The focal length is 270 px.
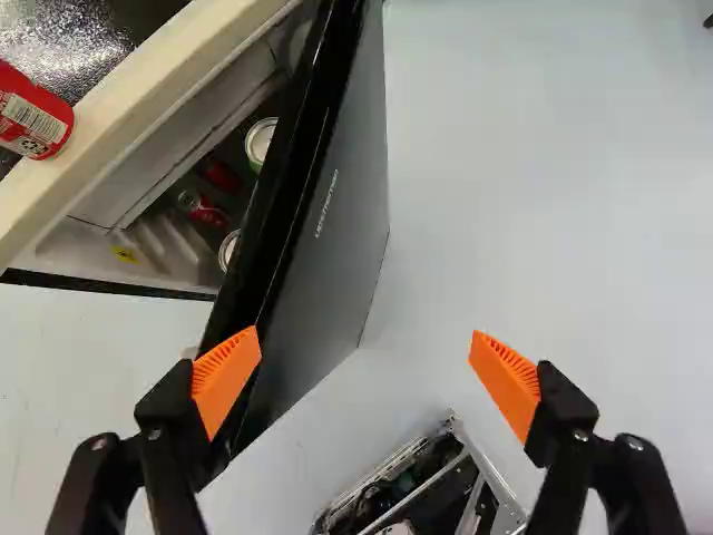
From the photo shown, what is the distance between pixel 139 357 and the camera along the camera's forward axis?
1.011 metres

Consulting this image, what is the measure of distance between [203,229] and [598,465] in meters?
0.733

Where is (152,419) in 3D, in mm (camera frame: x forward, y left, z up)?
(105, 86, -57)

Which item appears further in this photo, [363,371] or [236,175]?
[363,371]

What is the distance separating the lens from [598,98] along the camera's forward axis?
1.018 m

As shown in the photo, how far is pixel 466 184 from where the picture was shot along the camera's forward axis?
39.81 inches

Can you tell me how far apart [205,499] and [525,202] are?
154.7 cm

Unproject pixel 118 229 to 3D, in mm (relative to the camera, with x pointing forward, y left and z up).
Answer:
(376, 354, 70)

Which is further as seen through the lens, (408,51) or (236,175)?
(408,51)

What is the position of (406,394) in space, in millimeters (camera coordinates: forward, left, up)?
(900, -131, -390)

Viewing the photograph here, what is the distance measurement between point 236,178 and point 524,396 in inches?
26.91

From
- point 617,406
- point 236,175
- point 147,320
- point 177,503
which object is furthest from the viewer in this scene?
point 147,320

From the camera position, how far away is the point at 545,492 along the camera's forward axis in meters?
0.085

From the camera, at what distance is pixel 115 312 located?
3.450ft

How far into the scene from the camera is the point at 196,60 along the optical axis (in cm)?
22.6

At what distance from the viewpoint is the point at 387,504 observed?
2.503 ft

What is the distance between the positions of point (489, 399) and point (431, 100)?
114.6 centimetres

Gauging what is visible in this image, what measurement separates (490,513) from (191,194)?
789 millimetres

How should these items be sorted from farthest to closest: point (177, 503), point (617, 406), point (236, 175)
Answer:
1. point (617, 406)
2. point (236, 175)
3. point (177, 503)

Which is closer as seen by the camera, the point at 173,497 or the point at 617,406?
the point at 173,497

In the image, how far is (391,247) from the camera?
990mm

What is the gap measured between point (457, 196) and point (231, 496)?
1325 millimetres

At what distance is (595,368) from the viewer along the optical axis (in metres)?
0.871
